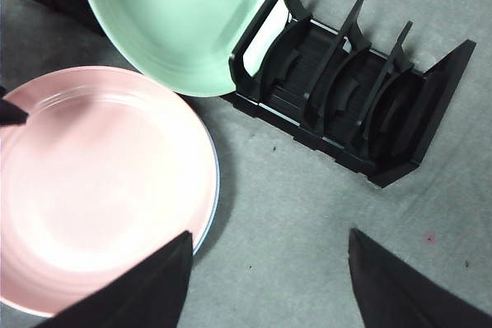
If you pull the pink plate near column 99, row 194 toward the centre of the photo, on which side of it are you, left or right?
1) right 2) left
1) right

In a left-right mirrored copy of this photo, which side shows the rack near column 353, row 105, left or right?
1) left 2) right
1) left

